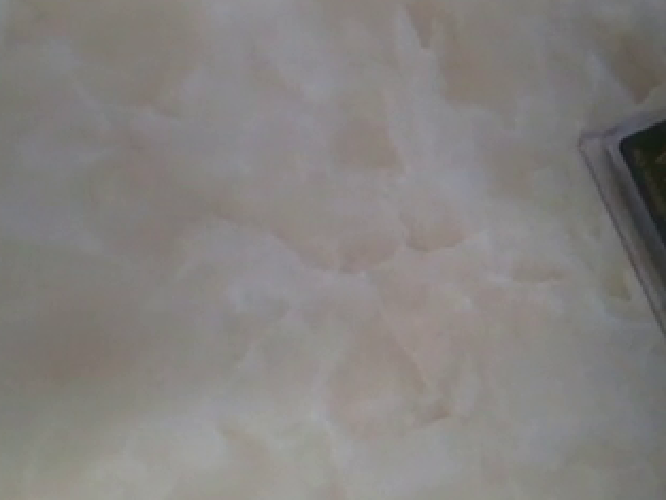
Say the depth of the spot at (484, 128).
25.4cm

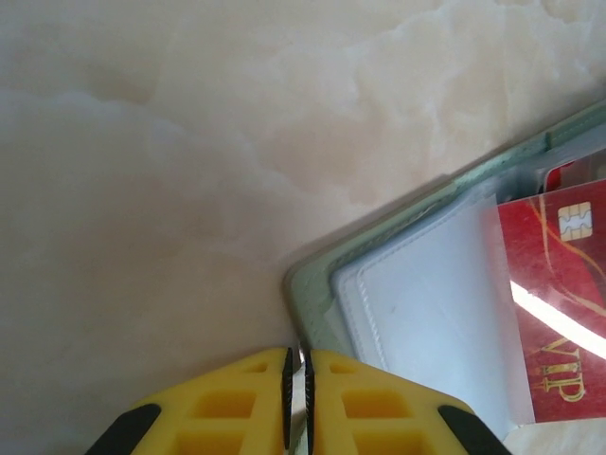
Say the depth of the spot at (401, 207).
10.2cm

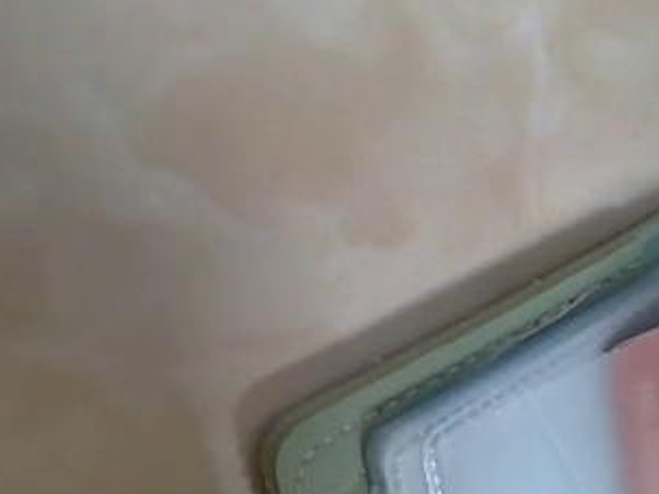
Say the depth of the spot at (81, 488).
8.1cm

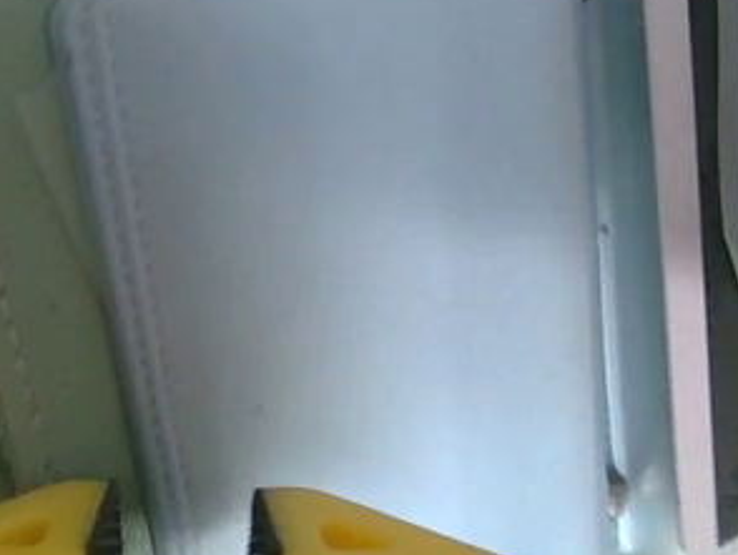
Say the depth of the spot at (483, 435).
11.8cm

